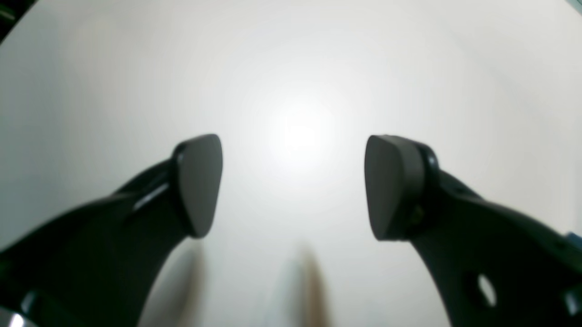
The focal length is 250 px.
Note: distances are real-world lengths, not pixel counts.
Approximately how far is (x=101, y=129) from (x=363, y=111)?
227 millimetres

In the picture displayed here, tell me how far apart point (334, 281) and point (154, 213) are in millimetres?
142

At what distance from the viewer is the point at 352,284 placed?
17.4 centimetres

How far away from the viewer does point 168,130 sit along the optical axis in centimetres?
20.7

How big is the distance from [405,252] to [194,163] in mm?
169

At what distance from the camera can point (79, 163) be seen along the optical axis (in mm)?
190

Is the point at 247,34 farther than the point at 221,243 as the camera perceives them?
Yes

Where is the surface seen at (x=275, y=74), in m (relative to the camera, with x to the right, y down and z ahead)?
(-0.019, -0.088, 0.237)

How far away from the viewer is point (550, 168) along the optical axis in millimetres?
225

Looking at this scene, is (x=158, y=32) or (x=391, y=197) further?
(x=158, y=32)

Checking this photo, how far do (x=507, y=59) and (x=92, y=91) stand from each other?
1.388ft

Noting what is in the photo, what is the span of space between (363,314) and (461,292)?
126mm

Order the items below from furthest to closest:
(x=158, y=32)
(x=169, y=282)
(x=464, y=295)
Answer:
(x=158, y=32)
(x=169, y=282)
(x=464, y=295)

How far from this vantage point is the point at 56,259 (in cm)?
4.4

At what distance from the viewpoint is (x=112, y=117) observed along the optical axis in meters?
0.207

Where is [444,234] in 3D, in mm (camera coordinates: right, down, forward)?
(41, 19, 67)

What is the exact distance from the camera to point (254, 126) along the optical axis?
0.706 feet

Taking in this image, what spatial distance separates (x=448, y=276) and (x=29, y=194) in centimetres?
26.4

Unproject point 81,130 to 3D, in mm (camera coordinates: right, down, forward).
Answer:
(-176, -30, 200)

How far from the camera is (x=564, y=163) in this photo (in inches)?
8.98

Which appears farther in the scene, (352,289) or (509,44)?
(509,44)

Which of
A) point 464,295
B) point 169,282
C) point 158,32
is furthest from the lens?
point 158,32

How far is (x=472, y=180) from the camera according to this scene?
0.213m
